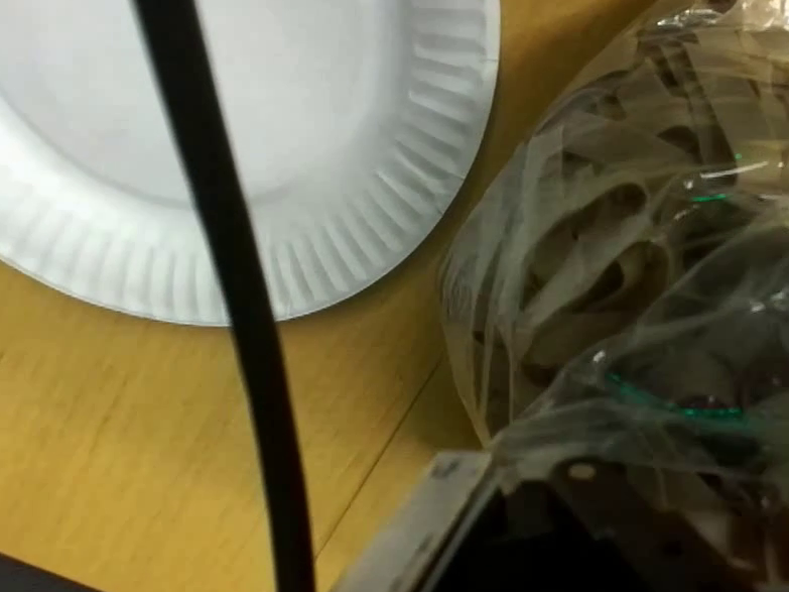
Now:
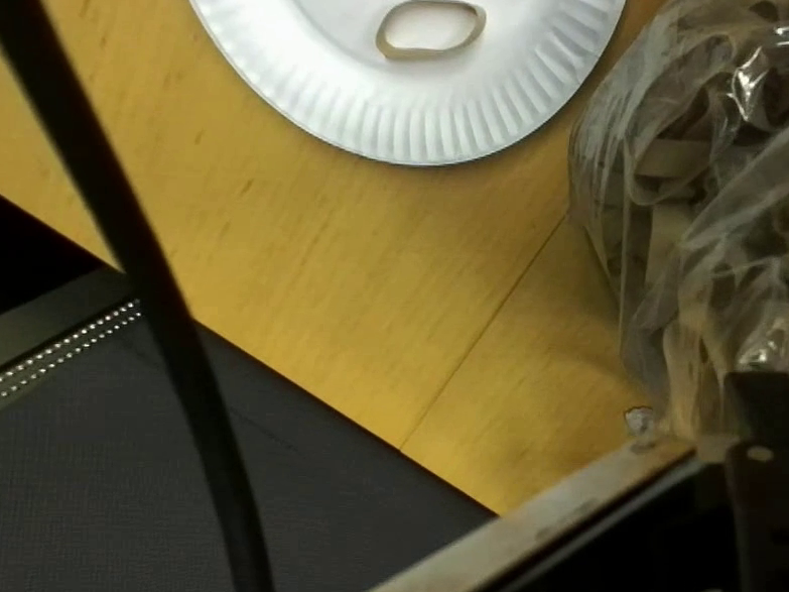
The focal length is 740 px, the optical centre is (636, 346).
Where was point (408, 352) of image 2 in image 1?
[253, 538]
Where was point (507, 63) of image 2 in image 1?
[342, 190]
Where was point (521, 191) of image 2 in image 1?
[378, 338]
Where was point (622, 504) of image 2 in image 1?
on the gripper
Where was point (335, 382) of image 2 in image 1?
[158, 585]
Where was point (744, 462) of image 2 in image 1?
on the gripper
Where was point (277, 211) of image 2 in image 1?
[45, 390]
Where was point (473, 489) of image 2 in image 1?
out of view
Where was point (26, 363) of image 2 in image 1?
out of view
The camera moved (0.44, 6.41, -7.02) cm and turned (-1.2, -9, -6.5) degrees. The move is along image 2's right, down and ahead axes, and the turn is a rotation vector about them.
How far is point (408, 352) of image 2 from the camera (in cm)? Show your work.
Match in image 1: (253, 538)
Lens distortion: small
Without the rotation = (253, 538) rotated by (1.2, 9, 6.5) degrees = (375, 474)
Parallax in y = 474 - 352 = 122 px
Pixels from centre = 474 - 346 = 128 px
Depth = (focal length * move down - pixels from centre * move ahead) / parallax = (740 * 6.41 - 128 * (-7.02)) / 122 = (4743.4 - (-898.56)) / 122 = 5641.96 / 122 = 46.2 cm
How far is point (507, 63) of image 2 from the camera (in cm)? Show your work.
Match in image 1: (342, 190)
Lens distortion: small
Without the rotation = (342, 190) rotated by (1.2, 9, 6.5) degrees = (488, 157)
Parallax in y = 157 - 63 = 94 px
Pixels from centre = 157 - 346 = -189 px
Depth = (focal length * move down - pixels from centre * move ahead) / parallax = (740 * 6.41 - (-189) * (-7.02)) / 94 = (4743.4 - 1326.78) / 94 = 3416.62 / 94 = 36.3 cm
